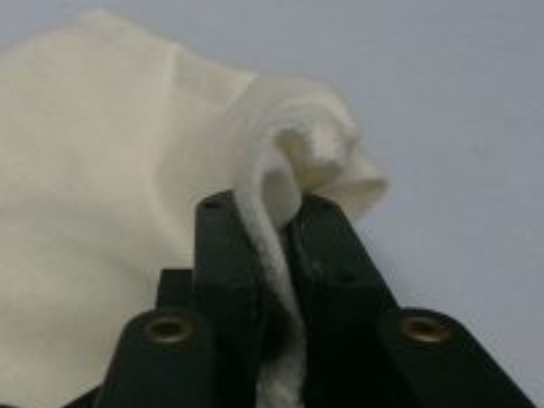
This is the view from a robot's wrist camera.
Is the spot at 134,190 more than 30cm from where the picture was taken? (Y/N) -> N.
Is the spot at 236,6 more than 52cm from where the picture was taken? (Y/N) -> N.
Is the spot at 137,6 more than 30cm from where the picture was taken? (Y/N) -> N.
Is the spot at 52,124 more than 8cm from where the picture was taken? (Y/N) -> Y.
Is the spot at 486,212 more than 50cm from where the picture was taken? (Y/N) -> N.
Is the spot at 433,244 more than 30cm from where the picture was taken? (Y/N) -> N.
